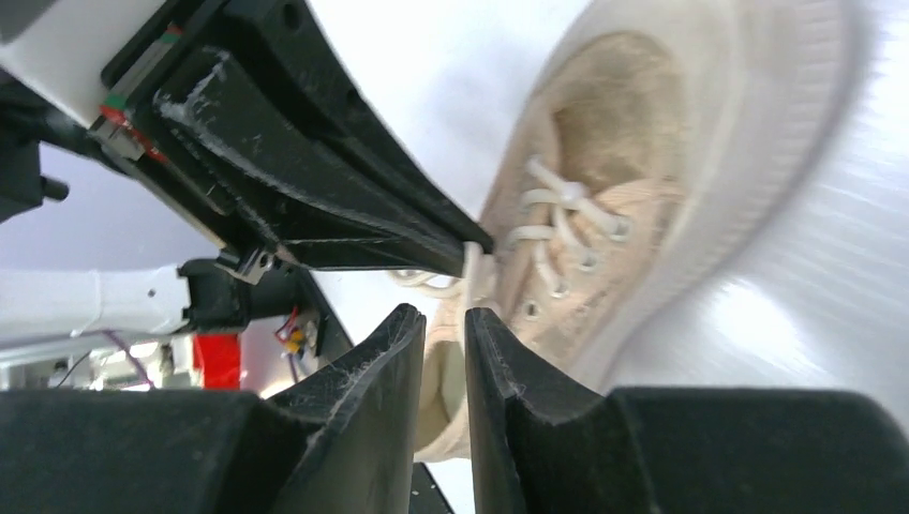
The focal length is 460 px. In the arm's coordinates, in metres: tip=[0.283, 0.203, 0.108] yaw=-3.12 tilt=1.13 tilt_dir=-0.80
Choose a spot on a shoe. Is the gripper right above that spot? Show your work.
Shoe: pixel (683, 104)
Going straight down, the gripper lands at: (542, 294)
Error right in the image ≈ 0.045 m
Error up in the image ≈ 0.065 m
Image right, in the arm's axes = (cos(yaw), sin(yaw)) = (cos(-3.12), sin(-3.12)) = (-1.000, -0.022)
Image up, in the arm's axes = (-sin(yaw), cos(yaw)) = (0.022, -1.000)
Move = error right × image right + error up × image up = 0.045 × (-1.000, -0.022) + 0.065 × (0.022, -1.000) = (-0.044, -0.066) m
Target = tip + move = (0.283, 0.203) + (-0.044, -0.066) = (0.239, 0.137) m
Length of the move = √((-0.044)² + (-0.066)²) = 0.079 m
Lined up (within 0.02 m)? 0.079 ≥ 0.02, so no
